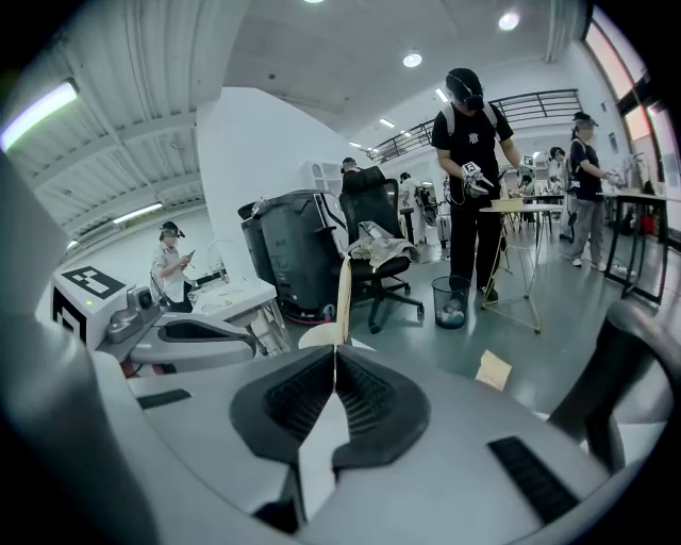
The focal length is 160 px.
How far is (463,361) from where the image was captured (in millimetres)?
612

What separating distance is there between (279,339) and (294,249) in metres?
0.742

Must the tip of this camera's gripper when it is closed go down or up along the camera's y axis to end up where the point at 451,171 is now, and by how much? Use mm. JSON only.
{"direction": "up", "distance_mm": 671}

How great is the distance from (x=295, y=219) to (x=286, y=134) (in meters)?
2.346

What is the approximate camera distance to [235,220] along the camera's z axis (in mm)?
1250

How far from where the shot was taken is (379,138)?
5.334 meters

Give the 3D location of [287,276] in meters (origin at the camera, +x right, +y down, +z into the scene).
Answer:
(-0.413, 0.058, 1.260)

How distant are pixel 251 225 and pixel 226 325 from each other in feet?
5.530

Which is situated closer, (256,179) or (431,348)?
(431,348)

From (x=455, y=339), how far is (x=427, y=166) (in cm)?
573.2

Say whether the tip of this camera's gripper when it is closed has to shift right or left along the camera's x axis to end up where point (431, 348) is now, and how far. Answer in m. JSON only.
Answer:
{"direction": "right", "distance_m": 0.512}

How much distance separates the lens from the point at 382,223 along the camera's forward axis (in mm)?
1218

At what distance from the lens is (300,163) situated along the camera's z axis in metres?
2.382

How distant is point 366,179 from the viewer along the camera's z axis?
122.4cm

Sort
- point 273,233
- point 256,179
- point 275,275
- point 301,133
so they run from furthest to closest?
point 301,133 > point 256,179 > point 275,275 > point 273,233

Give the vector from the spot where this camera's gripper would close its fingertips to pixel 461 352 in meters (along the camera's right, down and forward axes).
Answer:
(0.638, 0.381, 0.554)

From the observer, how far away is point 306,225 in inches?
44.99

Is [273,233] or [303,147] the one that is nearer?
[273,233]

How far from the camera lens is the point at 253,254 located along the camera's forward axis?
159.7cm

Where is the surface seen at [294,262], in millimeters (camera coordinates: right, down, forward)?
(-333, -49, 1166)

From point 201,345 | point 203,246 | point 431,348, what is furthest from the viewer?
point 203,246

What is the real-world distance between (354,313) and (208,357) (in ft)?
4.108

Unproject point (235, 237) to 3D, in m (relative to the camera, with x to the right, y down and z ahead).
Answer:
(-0.902, -0.271, 1.252)

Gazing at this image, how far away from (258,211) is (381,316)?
48.92 inches

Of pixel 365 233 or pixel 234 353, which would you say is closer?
pixel 234 353

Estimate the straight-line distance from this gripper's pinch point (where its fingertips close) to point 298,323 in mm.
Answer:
1336

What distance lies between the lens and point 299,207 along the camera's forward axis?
109.2cm
